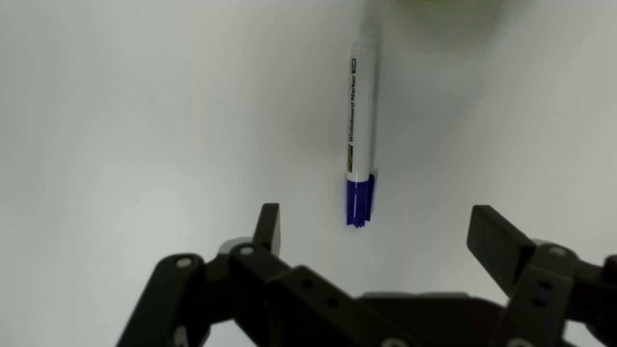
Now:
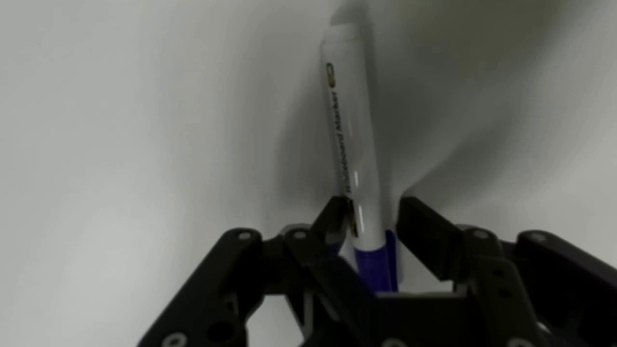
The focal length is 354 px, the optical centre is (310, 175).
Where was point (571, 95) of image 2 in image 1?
[516, 66]
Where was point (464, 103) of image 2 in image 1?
[444, 77]
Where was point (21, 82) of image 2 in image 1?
[174, 84]
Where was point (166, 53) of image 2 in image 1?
[257, 60]
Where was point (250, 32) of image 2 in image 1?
[307, 43]
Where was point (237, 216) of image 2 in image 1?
[301, 161]
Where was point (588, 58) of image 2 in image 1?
[524, 42]
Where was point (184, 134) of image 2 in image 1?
[268, 109]
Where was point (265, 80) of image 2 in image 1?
[317, 72]
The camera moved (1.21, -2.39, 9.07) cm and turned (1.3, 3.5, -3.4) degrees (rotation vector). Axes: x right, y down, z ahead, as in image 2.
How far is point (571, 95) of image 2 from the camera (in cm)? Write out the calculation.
Match in image 1: (516, 66)
Lens distortion: small
Corrected for the turn = (516, 66) rotated by (-1.3, -3.5, 3.4) degrees = (492, 89)
Shift in x = 492 - 571 = -79 px
Pixels from centre = 492 - 310 = 182 px
Depth = (focal length * move right - pixels from centre * move ahead) / shift = (354 * 1.21 - 182 * 9.07) / (-79) = (428.34 - 1650.74) / (-79) = -1222.4 / (-79) = 15.5 cm
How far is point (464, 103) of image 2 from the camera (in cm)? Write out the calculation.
Match in image 1: (444, 77)
Lens distortion: small
Corrected for the turn = (444, 77) rotated by (-1.3, -3.5, 3.4) degrees = (424, 95)
Shift in x = 424 - 464 = -40 px
Pixels from centre = 424 - 310 = 114 px
Depth = (focal length * move right - pixels from centre * move ahead) / shift = (354 * 1.21 - 114 * 9.07) / (-40) = (428.34 - 1033.98) / (-40) = -605.64 / (-40) = 15.1 cm
